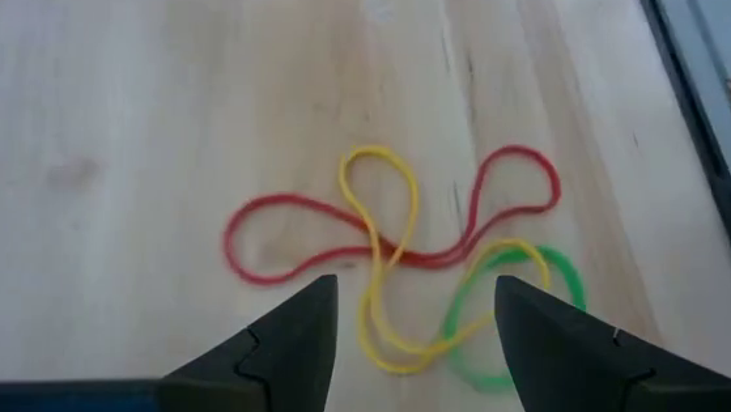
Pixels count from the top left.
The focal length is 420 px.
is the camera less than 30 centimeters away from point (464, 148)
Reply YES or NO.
YES
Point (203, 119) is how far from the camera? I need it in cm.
Approx. 15.6 centimeters
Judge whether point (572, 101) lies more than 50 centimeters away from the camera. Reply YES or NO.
NO
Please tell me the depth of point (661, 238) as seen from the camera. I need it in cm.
Approx. 19.4 centimeters
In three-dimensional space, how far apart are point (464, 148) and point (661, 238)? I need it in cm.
Approx. 10.6 centimeters
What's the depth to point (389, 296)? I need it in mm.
Approx. 149 millimeters
